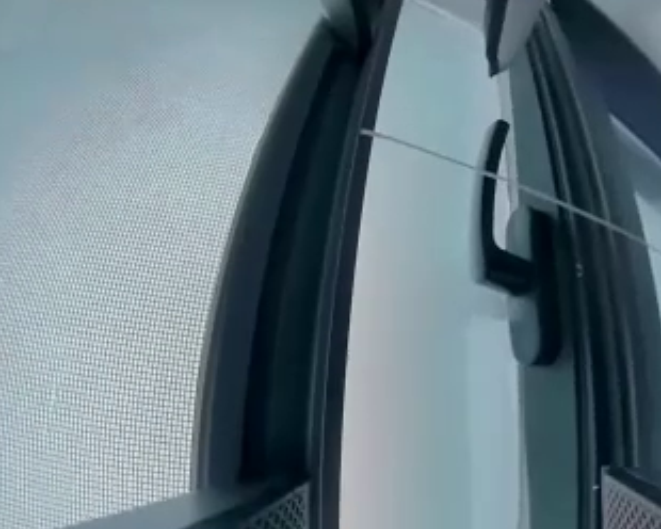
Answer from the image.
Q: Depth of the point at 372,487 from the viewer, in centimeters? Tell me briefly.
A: The distance from the camera to the point at 372,487 is 15.1 centimeters.
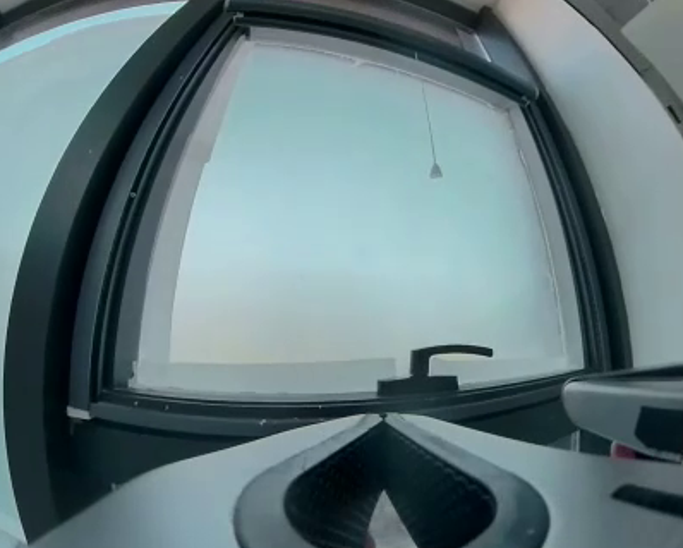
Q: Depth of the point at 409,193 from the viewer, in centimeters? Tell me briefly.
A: The distance from the camera to the point at 409,193 is 45.7 centimeters.
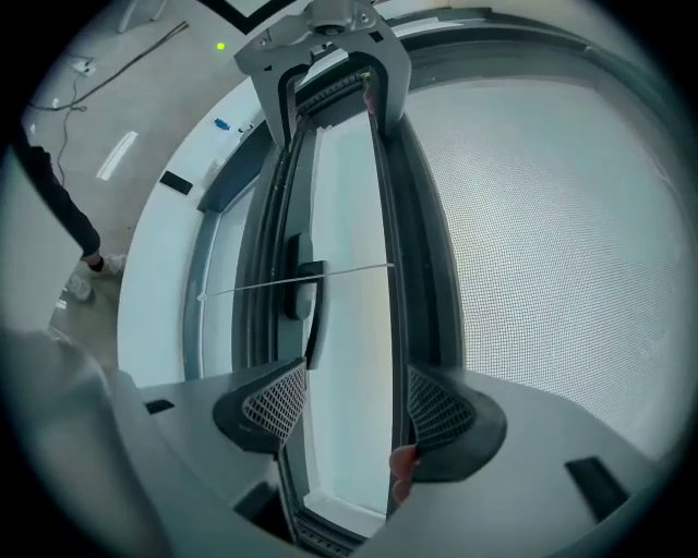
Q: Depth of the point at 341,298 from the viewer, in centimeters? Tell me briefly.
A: The distance from the camera to the point at 341,298 is 21.2 centimeters.
